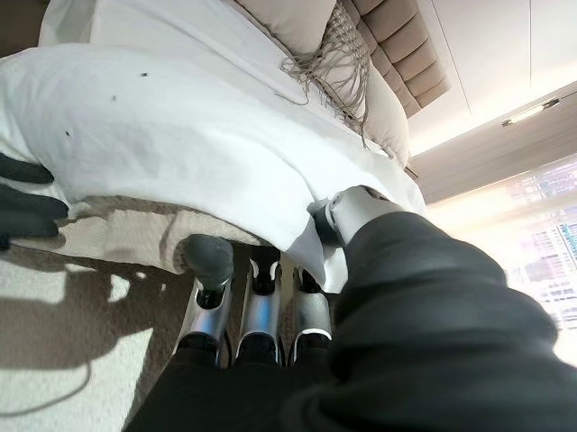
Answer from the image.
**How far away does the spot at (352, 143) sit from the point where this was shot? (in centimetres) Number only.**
115.4

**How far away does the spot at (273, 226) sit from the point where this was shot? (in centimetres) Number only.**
8.9

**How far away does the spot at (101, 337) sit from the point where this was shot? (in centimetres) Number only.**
26.1

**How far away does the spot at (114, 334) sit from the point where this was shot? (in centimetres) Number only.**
26.8

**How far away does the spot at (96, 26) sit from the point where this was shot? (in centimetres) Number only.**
44.0

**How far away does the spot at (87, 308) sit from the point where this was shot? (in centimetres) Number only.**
26.0

